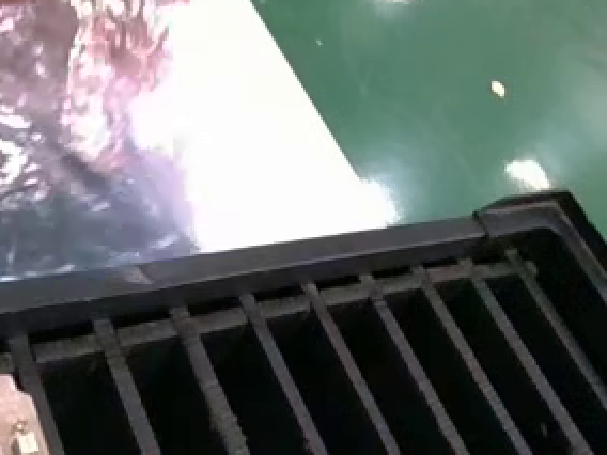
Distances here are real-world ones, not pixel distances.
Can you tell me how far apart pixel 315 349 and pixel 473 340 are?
4.46 inches

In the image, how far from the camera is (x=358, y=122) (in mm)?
2024

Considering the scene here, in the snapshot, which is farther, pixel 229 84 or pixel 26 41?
pixel 229 84

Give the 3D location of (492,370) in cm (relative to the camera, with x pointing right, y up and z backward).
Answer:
(10.4, -8.0, -48.3)

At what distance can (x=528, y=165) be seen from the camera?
2.254m

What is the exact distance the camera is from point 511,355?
18.68 inches

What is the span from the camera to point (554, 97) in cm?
254.3

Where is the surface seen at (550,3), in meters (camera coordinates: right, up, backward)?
(0.827, 0.759, -2.920)

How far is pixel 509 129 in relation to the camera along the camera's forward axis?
232.1 cm

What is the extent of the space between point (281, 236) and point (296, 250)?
212 millimetres

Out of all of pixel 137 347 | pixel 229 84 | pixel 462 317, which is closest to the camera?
pixel 137 347

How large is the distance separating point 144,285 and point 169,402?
6.2cm

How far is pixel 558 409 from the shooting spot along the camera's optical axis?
0.461 m

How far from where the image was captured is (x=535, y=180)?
2.227 metres

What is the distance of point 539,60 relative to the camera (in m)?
2.641

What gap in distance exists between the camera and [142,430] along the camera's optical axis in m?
0.341

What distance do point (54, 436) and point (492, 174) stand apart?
1942mm

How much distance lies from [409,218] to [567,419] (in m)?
1.453

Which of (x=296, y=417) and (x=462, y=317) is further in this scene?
(x=462, y=317)

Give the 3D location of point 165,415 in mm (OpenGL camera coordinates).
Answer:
(-65, -88, -389)

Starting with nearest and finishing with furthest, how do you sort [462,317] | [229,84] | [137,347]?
1. [137,347]
2. [462,317]
3. [229,84]

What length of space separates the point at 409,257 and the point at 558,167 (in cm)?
196.2
